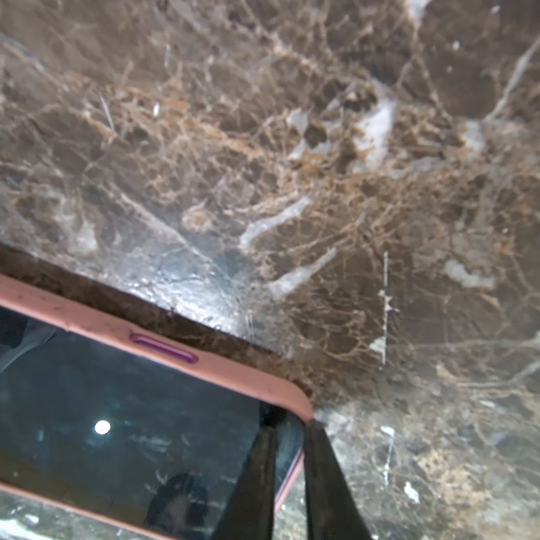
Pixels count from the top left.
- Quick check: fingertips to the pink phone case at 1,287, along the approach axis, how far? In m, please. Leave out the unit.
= 0.015
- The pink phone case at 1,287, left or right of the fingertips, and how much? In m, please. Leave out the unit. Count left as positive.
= +0.083
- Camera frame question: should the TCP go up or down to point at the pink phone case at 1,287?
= up
